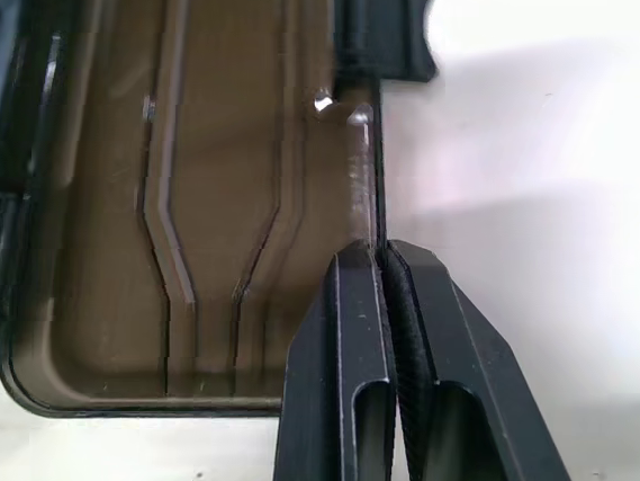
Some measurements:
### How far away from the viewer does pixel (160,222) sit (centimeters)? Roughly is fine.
About 11 centimeters.

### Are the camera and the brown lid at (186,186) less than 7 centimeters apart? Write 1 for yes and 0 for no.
0

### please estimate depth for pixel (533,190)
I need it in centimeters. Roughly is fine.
About 12 centimeters.

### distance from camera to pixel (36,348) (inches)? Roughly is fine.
About 4 inches.

